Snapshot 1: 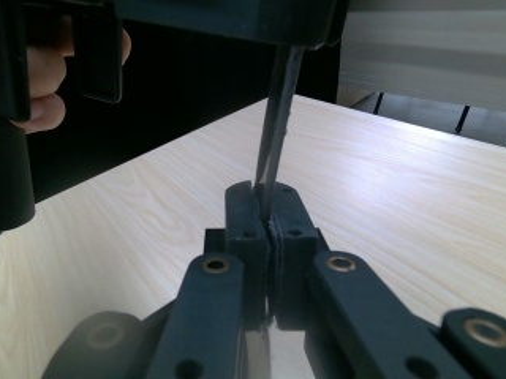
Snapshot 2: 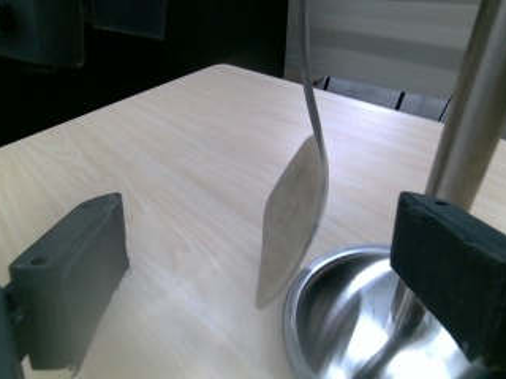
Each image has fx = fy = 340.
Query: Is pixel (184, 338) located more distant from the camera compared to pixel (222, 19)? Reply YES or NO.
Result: NO
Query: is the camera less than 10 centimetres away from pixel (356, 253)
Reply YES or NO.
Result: NO
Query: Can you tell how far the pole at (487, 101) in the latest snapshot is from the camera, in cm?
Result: Looks like 12.5 centimetres.
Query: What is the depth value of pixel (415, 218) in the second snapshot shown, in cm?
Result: 8.9 centimetres, roughly.
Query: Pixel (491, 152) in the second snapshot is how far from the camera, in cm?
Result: I'd say 13.6 centimetres.
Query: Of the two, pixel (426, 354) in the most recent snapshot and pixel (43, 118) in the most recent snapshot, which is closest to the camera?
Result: Pixel (426, 354) in the most recent snapshot, I think.
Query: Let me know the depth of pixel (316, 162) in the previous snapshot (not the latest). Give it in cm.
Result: 45.1 centimetres or so.
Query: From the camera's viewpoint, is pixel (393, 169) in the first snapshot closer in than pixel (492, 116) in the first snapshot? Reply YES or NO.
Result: YES
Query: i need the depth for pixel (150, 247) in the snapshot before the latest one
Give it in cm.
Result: The depth is 36.0 centimetres.
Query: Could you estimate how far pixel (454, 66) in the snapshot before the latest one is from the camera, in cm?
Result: 134.3 centimetres, roughly.
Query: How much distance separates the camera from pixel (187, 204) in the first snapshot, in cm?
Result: I'd say 41.5 centimetres.
